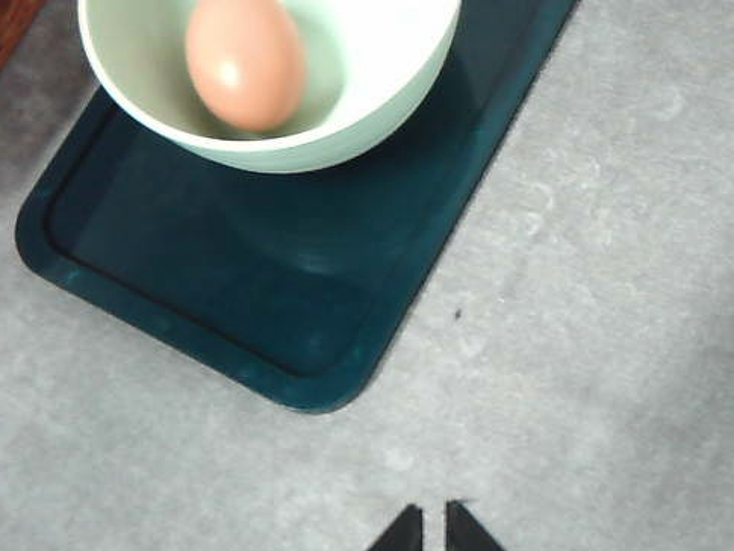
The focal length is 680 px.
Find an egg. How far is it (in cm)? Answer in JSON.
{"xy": [242, 44], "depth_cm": 23.8}
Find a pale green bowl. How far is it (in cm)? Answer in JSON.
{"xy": [377, 52], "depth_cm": 27.8}
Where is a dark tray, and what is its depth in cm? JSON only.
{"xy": [283, 280], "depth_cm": 26.7}
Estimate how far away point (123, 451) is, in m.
0.264
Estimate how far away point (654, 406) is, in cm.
24.8
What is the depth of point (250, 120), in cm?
25.1
